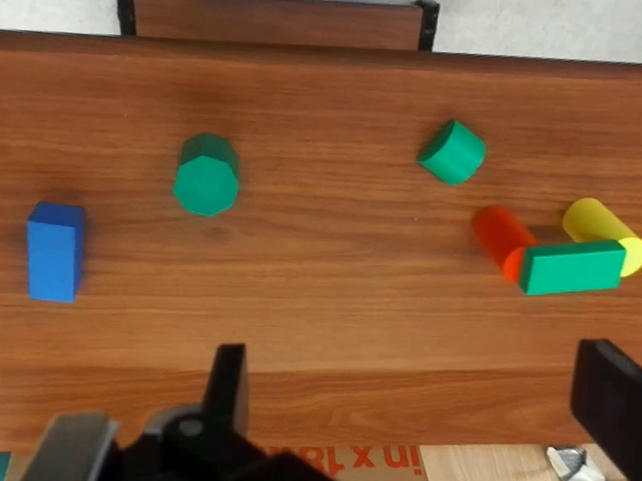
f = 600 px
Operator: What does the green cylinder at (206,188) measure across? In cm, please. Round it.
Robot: About 4 cm across.
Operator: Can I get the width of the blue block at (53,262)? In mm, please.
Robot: 34 mm, roughly.
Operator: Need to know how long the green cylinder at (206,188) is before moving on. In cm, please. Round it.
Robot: close to 5 cm
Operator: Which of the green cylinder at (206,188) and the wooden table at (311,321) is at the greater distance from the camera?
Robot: It's the wooden table.
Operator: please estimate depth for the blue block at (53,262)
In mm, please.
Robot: I'd estimate 393 mm.
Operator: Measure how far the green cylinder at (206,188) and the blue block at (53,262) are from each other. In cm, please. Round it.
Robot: It's about 12 cm.
